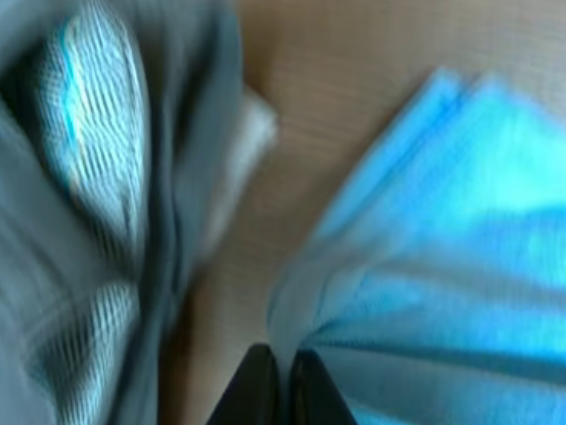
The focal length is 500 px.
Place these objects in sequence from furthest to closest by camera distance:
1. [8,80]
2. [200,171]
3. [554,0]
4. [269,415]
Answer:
[554,0]
[200,171]
[8,80]
[269,415]

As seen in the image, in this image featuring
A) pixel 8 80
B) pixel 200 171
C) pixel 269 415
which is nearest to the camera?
pixel 269 415

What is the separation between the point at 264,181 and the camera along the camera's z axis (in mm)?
184

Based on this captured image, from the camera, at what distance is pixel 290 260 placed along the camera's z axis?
0.604 feet

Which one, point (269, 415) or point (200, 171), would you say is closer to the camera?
point (269, 415)

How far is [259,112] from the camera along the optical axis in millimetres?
170

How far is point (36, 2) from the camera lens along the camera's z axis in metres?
0.09

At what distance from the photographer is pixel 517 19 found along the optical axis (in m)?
0.16

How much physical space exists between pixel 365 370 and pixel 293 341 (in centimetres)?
2.6

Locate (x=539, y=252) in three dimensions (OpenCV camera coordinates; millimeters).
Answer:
(84, 13, 162)

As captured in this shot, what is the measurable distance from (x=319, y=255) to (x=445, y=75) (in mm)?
75

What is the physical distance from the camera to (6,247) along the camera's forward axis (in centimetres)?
10.0

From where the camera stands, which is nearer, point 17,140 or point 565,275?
point 17,140

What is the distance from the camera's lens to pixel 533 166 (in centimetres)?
16.1

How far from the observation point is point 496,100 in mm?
163

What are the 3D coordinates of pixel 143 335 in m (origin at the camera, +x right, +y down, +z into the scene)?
(-0.040, 0.035, 0.145)

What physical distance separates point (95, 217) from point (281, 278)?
0.286 ft

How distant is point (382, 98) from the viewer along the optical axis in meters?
0.17

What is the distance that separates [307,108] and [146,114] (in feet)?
0.28

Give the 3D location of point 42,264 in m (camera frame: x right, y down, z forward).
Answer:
(-0.048, 0.010, 0.100)

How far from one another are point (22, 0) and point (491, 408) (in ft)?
0.57

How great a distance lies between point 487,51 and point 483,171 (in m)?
0.04

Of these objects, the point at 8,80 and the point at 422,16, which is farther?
the point at 422,16
